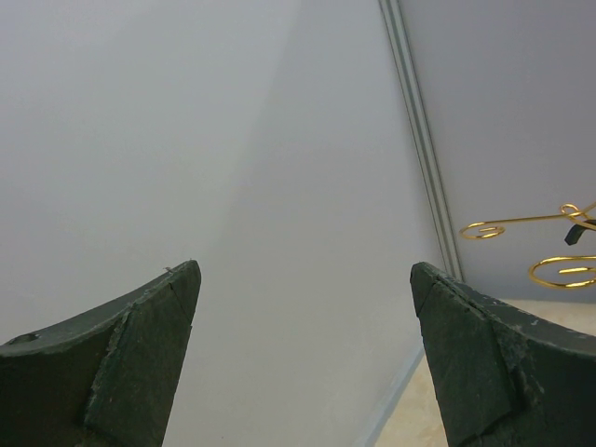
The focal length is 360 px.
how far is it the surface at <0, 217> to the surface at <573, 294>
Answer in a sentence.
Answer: I'd say 91.2 cm.
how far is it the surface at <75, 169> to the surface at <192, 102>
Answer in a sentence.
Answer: I'd say 14.3 cm.
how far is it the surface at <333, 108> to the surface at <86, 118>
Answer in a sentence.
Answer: I'd say 37.8 cm.
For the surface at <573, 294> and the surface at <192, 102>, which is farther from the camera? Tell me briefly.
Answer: the surface at <573, 294>
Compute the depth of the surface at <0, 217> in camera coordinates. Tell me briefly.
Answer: Close to 26.5 cm.
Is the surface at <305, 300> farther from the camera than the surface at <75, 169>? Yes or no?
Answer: Yes
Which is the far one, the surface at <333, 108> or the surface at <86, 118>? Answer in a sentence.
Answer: It would be the surface at <333, 108>.
